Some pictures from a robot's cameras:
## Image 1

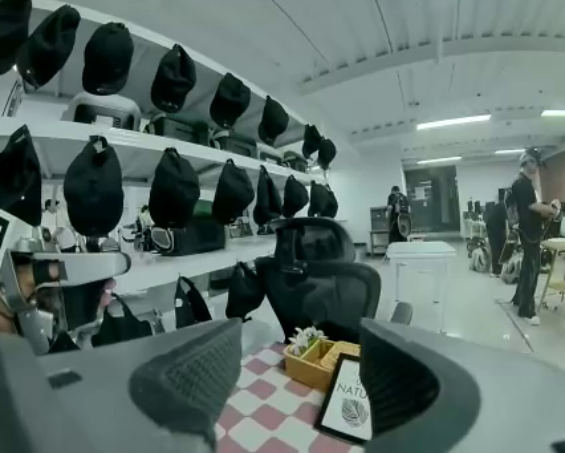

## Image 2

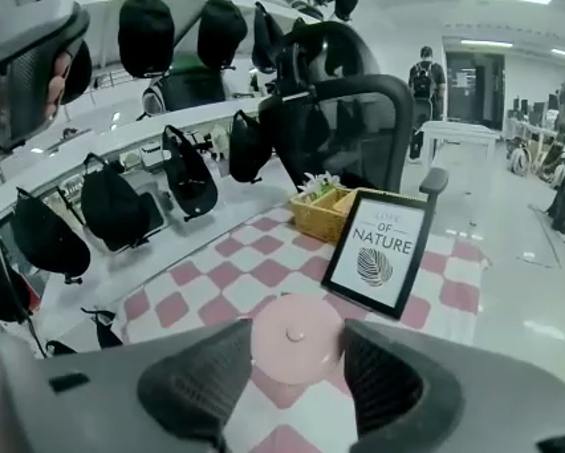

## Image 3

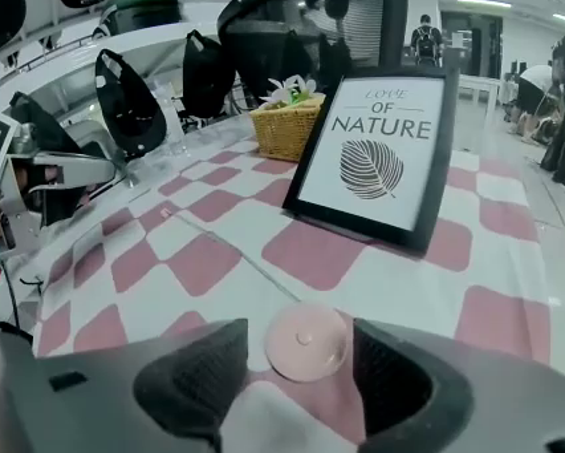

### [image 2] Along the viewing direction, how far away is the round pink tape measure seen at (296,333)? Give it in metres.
about 0.11 m

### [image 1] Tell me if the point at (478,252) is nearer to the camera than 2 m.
no

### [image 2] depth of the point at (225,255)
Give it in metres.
about 0.51 m

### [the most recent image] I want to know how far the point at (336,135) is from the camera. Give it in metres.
about 0.21 m

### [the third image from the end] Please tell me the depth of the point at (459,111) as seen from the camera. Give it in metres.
about 2.41 m

